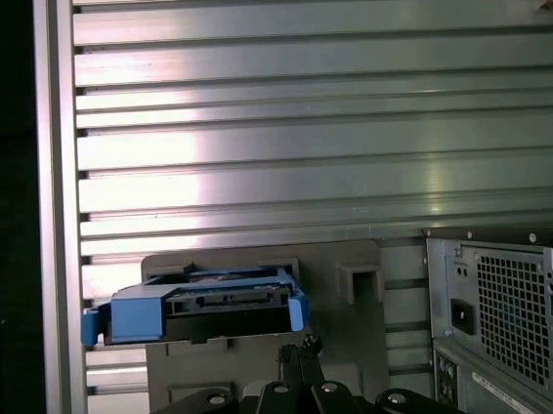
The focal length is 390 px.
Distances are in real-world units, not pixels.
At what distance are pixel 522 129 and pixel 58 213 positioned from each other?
448mm

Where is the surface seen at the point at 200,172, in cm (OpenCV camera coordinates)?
(-7.0, -3.2, 36.0)

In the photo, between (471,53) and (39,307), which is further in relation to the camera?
(39,307)

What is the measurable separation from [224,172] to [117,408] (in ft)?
0.778

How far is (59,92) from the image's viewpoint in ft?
1.187

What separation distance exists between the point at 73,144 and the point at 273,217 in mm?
199

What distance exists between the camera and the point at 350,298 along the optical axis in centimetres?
31.4

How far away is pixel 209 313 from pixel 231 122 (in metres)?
0.210

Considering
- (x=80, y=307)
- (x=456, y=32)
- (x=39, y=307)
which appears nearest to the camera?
(x=80, y=307)

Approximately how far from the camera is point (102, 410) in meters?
0.347

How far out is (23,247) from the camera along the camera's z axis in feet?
3.711

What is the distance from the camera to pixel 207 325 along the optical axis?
202 millimetres

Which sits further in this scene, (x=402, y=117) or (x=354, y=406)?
(x=402, y=117)

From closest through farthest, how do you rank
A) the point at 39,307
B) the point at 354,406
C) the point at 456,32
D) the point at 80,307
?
the point at 354,406 < the point at 80,307 < the point at 456,32 < the point at 39,307

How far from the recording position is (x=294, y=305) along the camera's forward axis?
0.640 feet

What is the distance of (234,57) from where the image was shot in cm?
36.6

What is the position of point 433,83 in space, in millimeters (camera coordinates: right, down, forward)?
(151, -119, 370)

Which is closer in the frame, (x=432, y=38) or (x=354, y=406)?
(x=354, y=406)

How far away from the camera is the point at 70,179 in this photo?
357mm

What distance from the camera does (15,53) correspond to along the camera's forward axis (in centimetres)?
115.5

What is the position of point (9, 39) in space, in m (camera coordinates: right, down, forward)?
(-0.810, -0.508, 1.158)

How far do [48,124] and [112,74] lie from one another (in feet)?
0.249

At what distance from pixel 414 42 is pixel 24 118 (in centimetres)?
118.0
